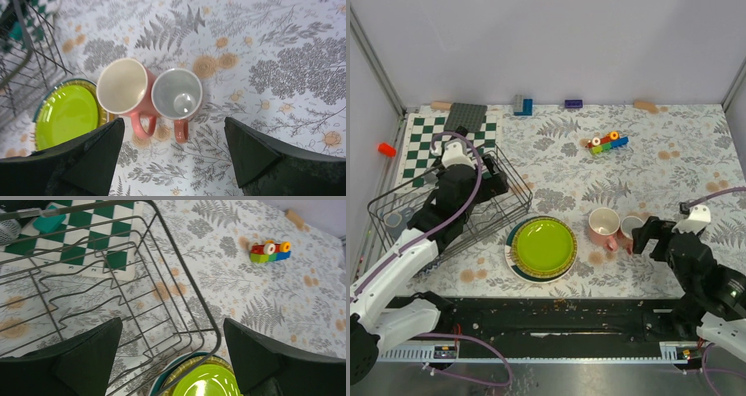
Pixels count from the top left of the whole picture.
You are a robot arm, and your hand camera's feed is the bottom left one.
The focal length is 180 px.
(1) how far forward along the tool axis is the teal brick at pixel [48, 222] relative to the finger tips
Answer in centimeters. Round it. Digits only.
Solution: 21
(2) In the left-right direction, how far is the teal brick at pixel [48, 222] from the fingers? Answer in centimeters. Round it.
Solution: left 21
(3) In image terms, is the rack at pixel [217, 331] left of the end effector? True or false?
Solution: False
(4) Estimate how much forward motion is left before the fingertips come level with the rack at pixel [217, 331]. Answer in centimeters. Round it. Digits only.
Solution: 5
